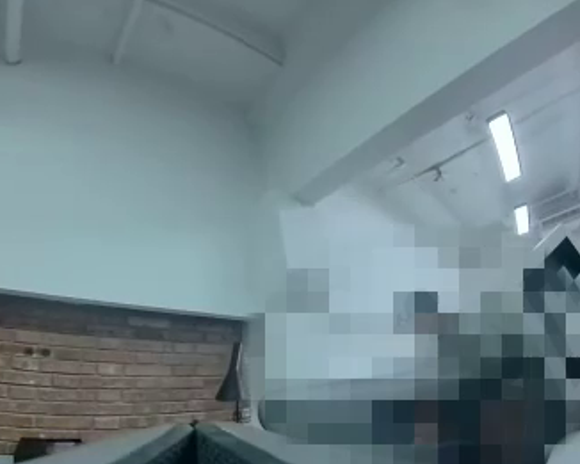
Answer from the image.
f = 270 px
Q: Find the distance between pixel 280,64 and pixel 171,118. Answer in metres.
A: 0.897 metres.
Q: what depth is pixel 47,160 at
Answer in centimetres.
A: 91.0 centimetres.
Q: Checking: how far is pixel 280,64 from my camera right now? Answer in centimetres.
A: 193.0 centimetres.
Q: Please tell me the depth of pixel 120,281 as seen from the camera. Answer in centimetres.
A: 93.9 centimetres.
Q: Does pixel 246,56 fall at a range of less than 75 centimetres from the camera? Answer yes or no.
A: No.
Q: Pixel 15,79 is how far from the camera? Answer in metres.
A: 0.934 metres.
